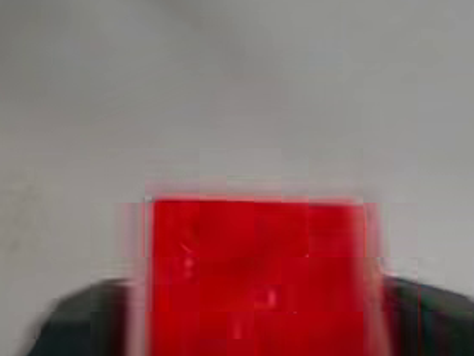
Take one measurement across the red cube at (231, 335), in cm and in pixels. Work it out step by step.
Physical span: about 3.3 cm
Edge pixels: (145, 333), (387, 339)
Span in the image = sqrt((387 - 145)^2 + (339 - 333)^2) = 242 px
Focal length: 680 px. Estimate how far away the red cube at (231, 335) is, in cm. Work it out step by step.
Depth = focal length * physical span / span in the image = 680 * 3.3 / 242 = 9.3 cm
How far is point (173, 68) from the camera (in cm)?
14.4
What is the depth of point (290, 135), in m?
0.14
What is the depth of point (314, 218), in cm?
9.7
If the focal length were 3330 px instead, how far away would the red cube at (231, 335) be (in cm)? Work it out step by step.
Depth = focal length * physical span / span in the image = 3330 * 3.3 / 242 = 45.4 cm
